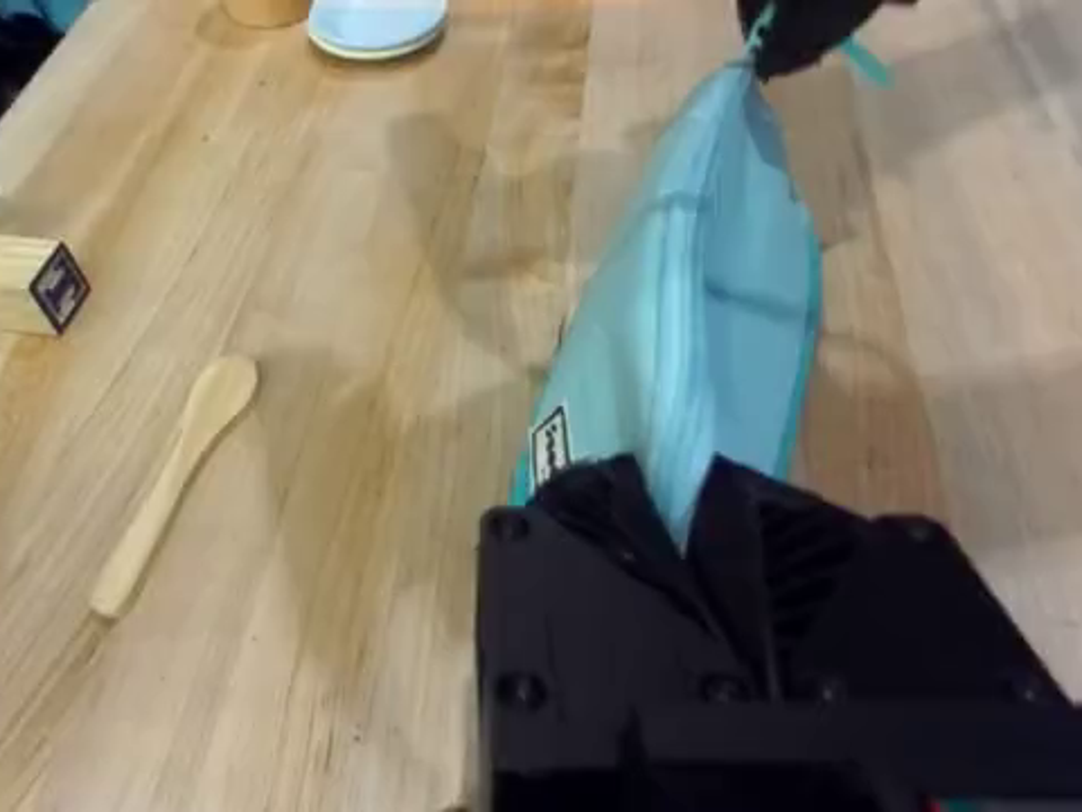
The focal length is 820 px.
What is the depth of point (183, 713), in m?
0.252
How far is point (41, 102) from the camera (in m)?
0.455
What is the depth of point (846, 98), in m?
0.417
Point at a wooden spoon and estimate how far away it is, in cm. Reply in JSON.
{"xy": [224, 391], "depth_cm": 32.2}
